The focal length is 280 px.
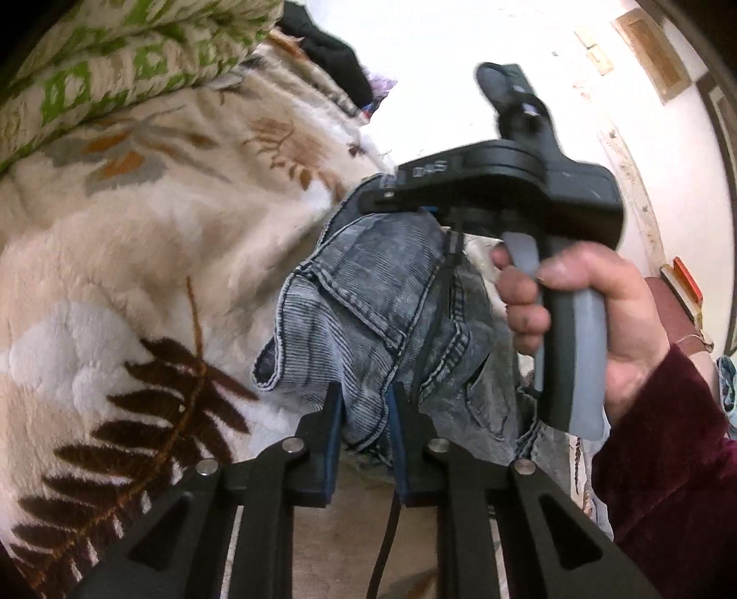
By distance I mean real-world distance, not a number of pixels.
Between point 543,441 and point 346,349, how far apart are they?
275 millimetres

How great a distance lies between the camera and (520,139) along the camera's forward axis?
0.321ft

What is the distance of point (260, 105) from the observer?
25.2 centimetres

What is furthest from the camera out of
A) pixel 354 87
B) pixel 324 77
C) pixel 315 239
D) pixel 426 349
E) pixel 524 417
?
pixel 354 87

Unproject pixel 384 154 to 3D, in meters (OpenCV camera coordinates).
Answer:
(0.031, -0.242, 0.372)

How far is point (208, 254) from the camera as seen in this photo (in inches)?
5.05

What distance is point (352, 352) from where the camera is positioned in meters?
0.12

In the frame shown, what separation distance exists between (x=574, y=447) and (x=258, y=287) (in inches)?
26.98

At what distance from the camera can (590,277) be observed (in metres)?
0.10

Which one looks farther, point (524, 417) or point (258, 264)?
point (524, 417)

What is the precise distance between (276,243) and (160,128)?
0.14 metres

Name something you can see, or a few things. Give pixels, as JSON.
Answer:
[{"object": "leaf-print fleece blanket", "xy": [115, 277]}]

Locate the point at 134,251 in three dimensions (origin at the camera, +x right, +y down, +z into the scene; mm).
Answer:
(-91, -26, 83)

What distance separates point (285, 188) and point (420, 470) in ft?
0.67

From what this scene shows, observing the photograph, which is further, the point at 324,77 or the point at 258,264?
the point at 324,77

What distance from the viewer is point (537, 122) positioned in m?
0.09

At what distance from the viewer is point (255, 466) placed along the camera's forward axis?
0.222ft

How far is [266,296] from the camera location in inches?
5.94
